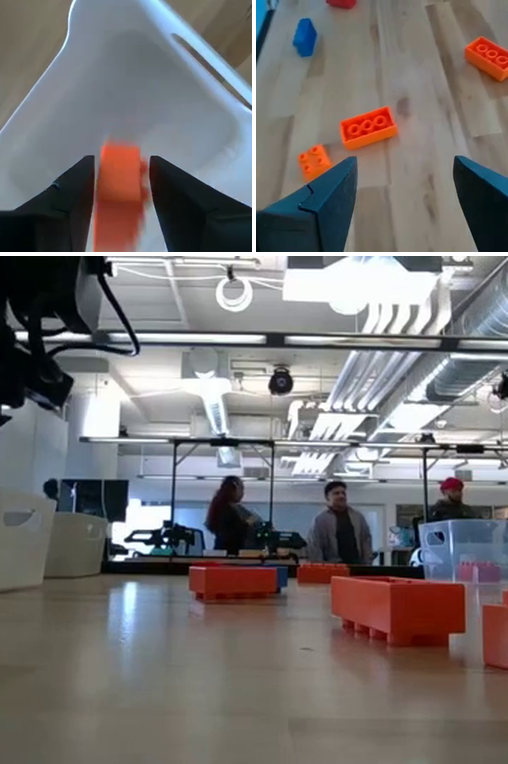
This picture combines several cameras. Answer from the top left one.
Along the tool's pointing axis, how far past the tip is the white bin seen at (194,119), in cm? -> 7.0
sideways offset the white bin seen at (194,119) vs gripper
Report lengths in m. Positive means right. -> +0.059
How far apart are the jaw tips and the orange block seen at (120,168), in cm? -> 0.4
